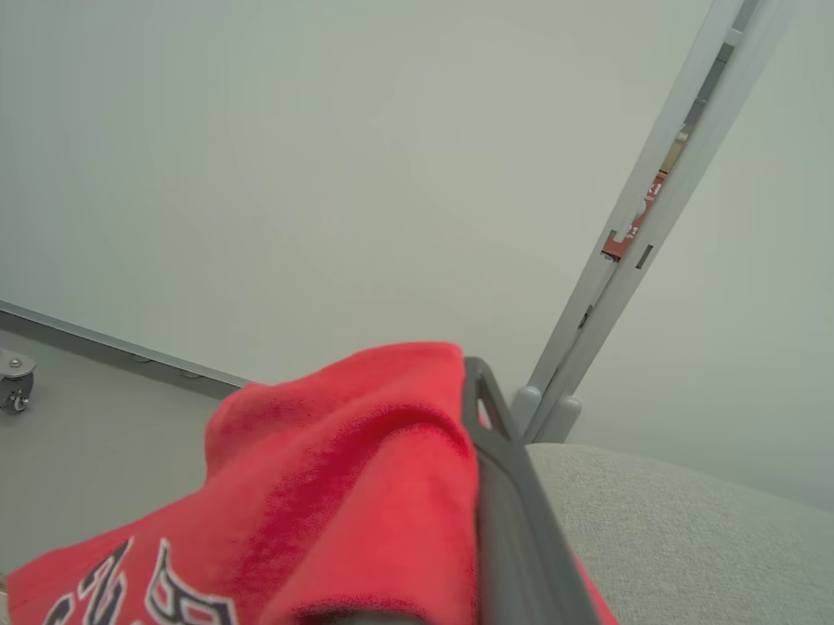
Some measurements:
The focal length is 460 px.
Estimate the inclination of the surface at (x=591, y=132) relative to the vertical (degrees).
roughly 0 deg
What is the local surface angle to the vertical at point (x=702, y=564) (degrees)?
roughly 86 deg
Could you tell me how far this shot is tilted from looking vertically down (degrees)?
roughly 63 deg
